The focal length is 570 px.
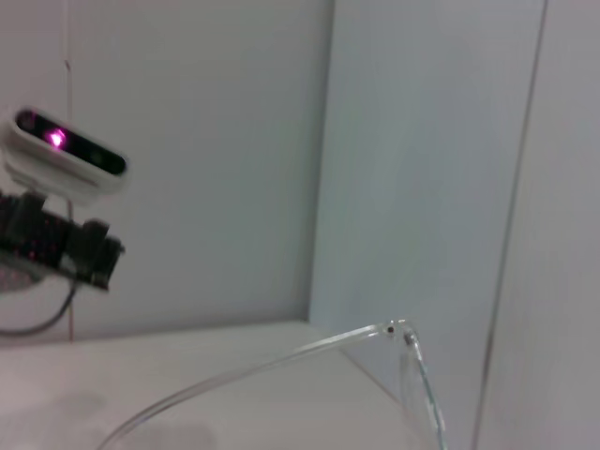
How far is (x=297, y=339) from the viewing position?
84.0cm

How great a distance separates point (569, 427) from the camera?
422 millimetres

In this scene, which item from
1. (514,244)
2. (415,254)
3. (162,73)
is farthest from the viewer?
(162,73)

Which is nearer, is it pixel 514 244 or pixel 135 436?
pixel 514 244

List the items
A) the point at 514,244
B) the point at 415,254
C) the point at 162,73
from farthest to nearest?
1. the point at 162,73
2. the point at 415,254
3. the point at 514,244

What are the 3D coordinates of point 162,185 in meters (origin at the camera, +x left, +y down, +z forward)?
(0.204, -0.059, 0.807)

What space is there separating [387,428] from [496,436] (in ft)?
0.620

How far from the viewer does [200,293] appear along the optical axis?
875 millimetres

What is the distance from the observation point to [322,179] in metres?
0.797

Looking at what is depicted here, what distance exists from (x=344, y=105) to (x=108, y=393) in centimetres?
45.2

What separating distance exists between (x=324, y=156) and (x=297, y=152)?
0.093 m

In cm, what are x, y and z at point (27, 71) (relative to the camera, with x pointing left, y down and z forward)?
(34.0, -18.9, 69.9)

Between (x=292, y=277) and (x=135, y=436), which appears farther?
(x=292, y=277)

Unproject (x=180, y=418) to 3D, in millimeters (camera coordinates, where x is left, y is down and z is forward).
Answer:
(139, 212, 630)

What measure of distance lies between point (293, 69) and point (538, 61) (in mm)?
457

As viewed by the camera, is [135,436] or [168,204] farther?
[168,204]

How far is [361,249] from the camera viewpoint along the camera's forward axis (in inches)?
27.56

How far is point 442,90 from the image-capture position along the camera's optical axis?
0.544 m

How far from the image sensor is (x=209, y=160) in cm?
82.5

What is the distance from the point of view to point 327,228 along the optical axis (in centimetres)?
78.7

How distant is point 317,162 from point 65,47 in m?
0.384

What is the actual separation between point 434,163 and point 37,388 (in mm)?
509

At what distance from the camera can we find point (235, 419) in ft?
2.086
